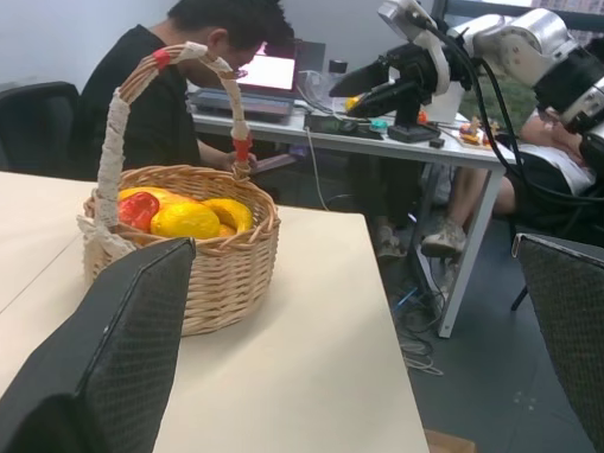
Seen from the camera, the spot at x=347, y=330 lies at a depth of 46.7 centimeters.
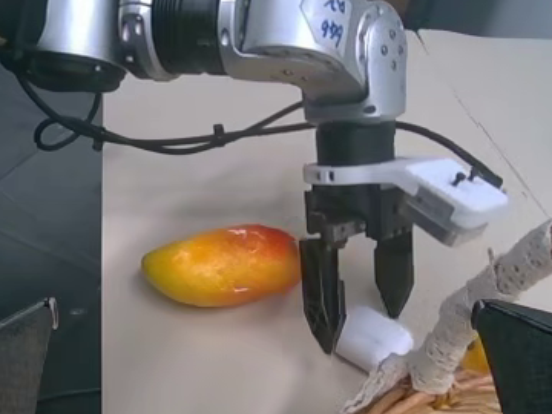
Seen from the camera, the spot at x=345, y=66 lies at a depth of 31.2 centimeters.
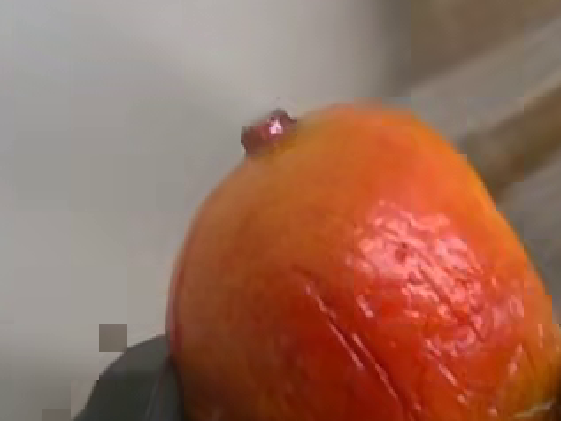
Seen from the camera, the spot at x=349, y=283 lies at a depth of 7.0 centimeters.
